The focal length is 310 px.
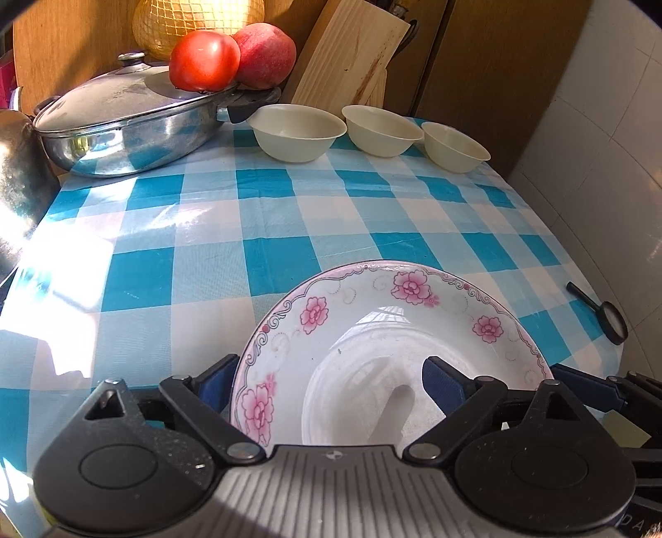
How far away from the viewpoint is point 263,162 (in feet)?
1.061

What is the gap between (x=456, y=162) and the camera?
0.392 m

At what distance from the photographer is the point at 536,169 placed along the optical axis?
2.089 ft

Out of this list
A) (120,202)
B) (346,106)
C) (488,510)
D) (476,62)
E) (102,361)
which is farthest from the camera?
(476,62)

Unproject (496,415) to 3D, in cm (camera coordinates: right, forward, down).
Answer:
(5.2, 8.1, 4.1)

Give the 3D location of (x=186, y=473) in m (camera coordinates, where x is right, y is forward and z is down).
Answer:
(-0.029, 0.048, 0.038)

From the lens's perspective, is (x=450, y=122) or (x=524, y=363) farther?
(x=450, y=122)

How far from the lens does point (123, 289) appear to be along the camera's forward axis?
187mm

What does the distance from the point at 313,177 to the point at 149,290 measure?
208 millimetres

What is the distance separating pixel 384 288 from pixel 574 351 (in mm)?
239

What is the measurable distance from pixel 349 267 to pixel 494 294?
6.97 inches

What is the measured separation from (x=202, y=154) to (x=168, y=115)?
95 mm

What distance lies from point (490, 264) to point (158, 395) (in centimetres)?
31.0

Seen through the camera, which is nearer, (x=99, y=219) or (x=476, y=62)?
(x=99, y=219)

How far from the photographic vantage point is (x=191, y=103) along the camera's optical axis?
0.749 ft

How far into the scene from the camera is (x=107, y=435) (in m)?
0.053

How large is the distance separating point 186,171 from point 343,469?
12.77 inches

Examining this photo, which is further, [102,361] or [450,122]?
[450,122]

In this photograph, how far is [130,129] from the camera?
0.673 feet

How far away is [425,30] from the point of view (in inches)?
15.21

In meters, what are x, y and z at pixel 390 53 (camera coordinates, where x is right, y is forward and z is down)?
(0.086, 0.354, -0.341)

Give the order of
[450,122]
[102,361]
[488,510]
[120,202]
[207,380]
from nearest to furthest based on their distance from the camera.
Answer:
1. [488,510]
2. [207,380]
3. [102,361]
4. [120,202]
5. [450,122]

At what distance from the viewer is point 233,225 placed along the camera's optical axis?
25.0cm
